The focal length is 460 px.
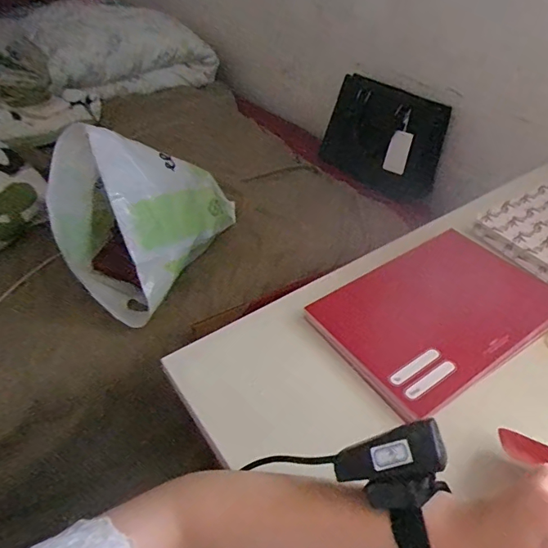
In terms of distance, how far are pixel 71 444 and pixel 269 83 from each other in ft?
3.662

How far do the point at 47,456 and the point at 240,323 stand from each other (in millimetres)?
345

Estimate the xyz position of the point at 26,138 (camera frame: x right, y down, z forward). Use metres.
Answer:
(-0.616, -0.337, 1.136)

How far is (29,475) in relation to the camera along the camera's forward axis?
0.622 m

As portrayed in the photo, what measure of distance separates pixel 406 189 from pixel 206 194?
0.492 meters

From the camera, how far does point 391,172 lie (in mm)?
992

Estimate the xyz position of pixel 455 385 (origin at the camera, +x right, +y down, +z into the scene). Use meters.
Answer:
(0.178, 0.110, 0.449)

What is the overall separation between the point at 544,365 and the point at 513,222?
23.0 centimetres

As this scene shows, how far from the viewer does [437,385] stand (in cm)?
44.8

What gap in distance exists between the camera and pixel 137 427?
2.170 ft

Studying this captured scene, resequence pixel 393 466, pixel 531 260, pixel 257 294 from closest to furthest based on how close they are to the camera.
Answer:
1. pixel 393 466
2. pixel 531 260
3. pixel 257 294

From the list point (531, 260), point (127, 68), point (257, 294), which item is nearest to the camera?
point (531, 260)

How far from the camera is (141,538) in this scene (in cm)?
33.4

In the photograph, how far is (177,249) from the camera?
66.8 centimetres

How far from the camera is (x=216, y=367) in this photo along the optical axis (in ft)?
1.671

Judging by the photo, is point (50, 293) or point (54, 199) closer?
point (54, 199)

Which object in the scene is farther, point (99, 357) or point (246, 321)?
point (99, 357)

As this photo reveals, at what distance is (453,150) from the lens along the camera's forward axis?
3.285ft

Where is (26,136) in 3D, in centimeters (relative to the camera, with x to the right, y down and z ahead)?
(-61.1, -34.0, 112.7)

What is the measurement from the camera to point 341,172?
3.563 ft

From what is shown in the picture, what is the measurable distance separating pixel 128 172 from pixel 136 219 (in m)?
0.068

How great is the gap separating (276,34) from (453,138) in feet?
1.934

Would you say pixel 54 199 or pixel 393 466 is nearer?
pixel 393 466
